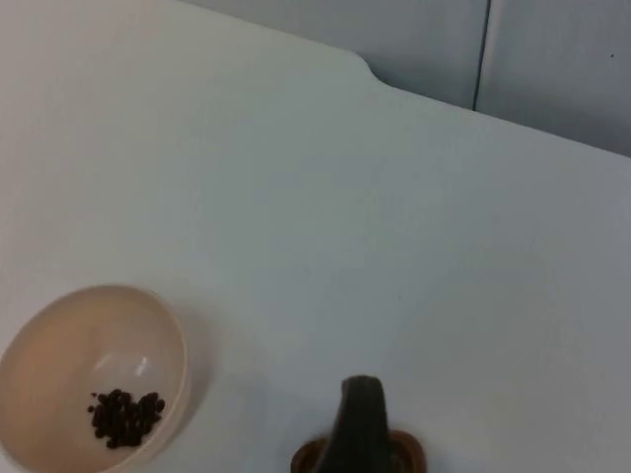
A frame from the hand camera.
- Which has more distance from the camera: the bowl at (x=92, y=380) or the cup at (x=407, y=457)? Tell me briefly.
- the bowl
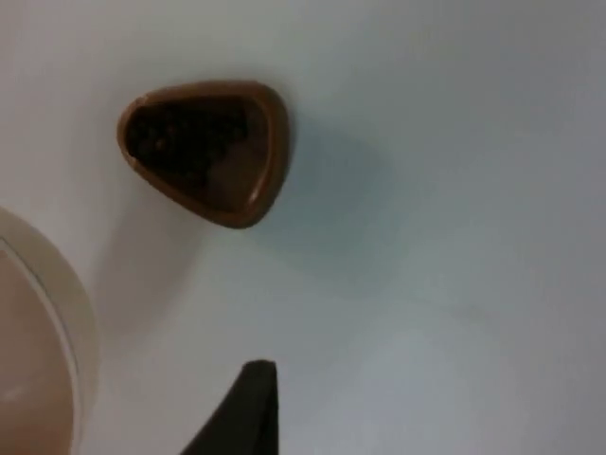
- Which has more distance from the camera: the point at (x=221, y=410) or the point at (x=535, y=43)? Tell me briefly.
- the point at (x=535, y=43)
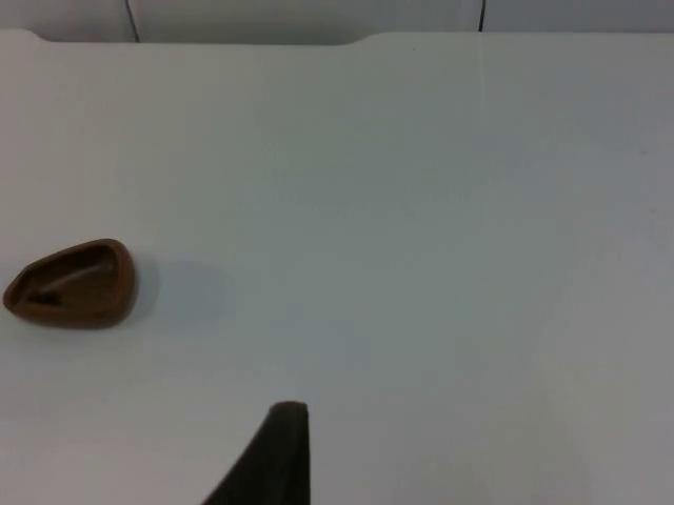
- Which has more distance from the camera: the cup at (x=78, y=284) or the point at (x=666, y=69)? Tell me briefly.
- the point at (x=666, y=69)
